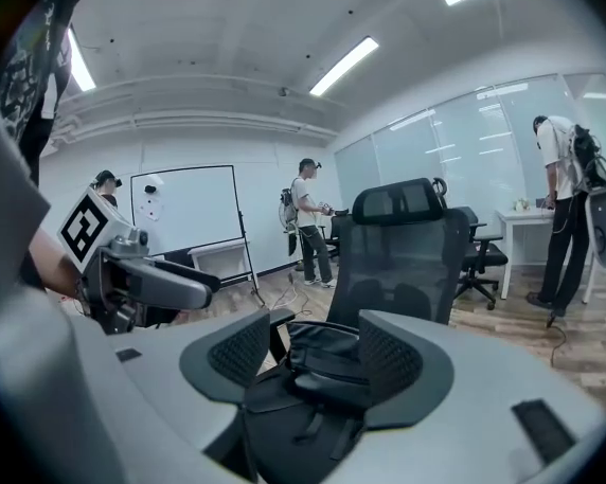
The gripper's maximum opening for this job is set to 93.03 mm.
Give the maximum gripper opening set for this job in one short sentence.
The maximum gripper opening is set to 93.03 mm.
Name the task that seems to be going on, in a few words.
Handling a black bag on a chair
What depth would a depth sensor at the camera report for the point at (256, 247) in cm? Round it.
288 cm
distance from camera to the point at (196, 136) in cm? Round it.
225 cm
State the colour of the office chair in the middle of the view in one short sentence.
The office chair is black.
The bag seen at (322, 359) is how far from the camera in cm? Round it.
37 cm
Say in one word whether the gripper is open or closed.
Open
